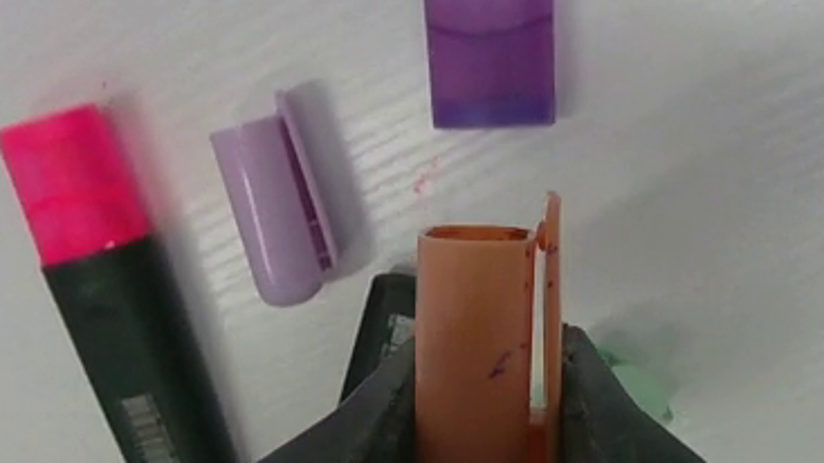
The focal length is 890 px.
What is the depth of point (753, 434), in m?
0.20
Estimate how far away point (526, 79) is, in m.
0.18
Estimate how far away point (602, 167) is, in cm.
19.1
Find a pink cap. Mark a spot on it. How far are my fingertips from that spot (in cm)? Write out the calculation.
Where the fingertips would meet: pixel (496, 352), depth ~ 14.9 cm
Pink cap: pixel (77, 187), depth ~ 19.5 cm
Forward = object depth - fingertip depth = 19.5 - 14.9 = 4.6 cm
Right of the fingertips ~ -9.4 cm
Down from the fingertips ~ -3.0 cm
Distance = sqrt(forward**2 + right**2 + down**2) = sqrt(4.6**2 + (-9.4)**2 + (-3.0)**2) = 10.9 cm
